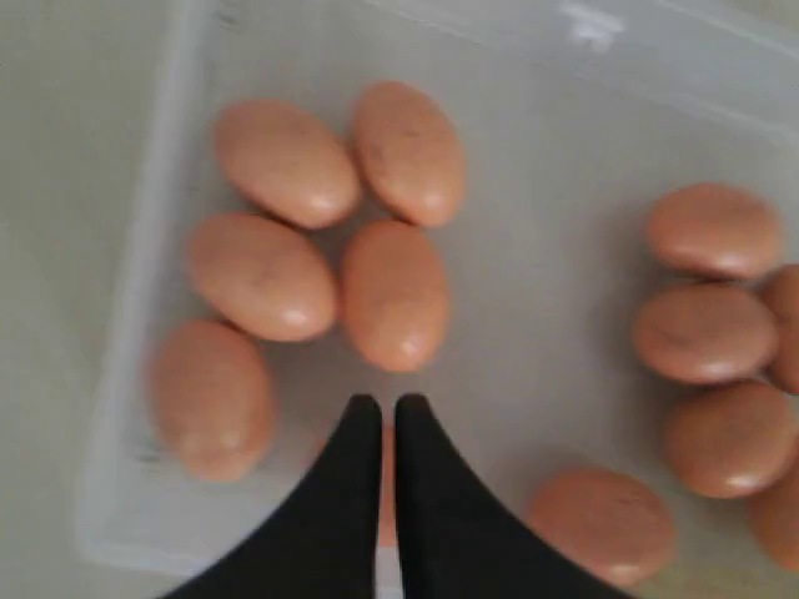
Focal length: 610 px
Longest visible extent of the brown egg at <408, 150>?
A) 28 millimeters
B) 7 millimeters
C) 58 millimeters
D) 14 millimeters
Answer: C) 58 millimeters
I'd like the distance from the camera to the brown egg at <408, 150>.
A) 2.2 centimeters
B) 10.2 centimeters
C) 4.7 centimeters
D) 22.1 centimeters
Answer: D) 22.1 centimeters
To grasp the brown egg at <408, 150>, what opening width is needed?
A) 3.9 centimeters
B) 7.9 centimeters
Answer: A) 3.9 centimeters
